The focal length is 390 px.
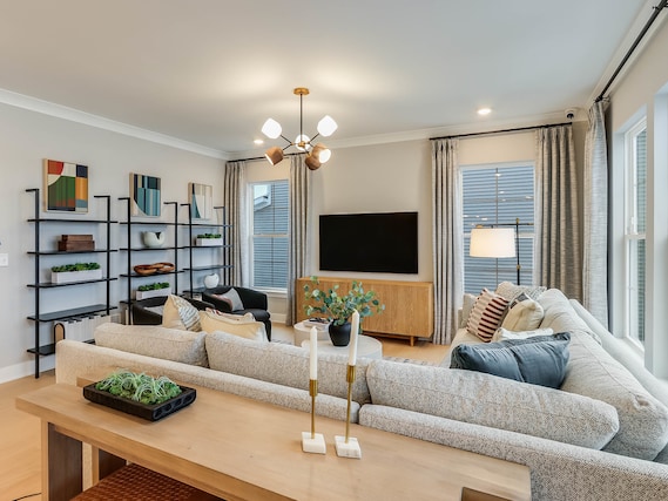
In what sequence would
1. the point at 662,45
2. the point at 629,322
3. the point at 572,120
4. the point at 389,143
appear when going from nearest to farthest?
1. the point at 662,45
2. the point at 629,322
3. the point at 572,120
4. the point at 389,143

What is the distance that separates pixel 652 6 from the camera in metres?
2.17

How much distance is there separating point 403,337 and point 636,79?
351cm

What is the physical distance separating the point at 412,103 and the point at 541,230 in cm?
200

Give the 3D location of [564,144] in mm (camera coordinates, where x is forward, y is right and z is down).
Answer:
(4140, 2491, -1143)

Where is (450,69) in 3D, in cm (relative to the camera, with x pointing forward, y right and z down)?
(313, 94, -146)

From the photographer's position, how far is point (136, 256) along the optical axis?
16.1 feet

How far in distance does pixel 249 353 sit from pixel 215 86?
2.69 metres

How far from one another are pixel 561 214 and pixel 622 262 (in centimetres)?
89

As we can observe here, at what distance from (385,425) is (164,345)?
1201 millimetres

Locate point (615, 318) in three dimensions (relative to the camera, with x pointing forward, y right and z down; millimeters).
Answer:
(3471, 2569, 619)

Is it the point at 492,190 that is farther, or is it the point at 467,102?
the point at 492,190

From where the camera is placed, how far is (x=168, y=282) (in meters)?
5.33

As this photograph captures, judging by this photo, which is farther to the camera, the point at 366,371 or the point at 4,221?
the point at 4,221

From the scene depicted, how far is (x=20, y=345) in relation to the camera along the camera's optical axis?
3.86 meters

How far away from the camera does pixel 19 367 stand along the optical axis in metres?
3.84

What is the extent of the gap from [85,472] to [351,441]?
196cm

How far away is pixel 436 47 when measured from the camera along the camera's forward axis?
276cm

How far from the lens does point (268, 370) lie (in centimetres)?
166

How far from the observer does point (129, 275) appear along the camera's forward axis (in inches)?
181

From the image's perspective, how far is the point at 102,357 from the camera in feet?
6.47

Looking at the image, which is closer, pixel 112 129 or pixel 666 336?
pixel 666 336

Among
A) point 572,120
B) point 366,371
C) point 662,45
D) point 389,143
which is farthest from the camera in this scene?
point 389,143
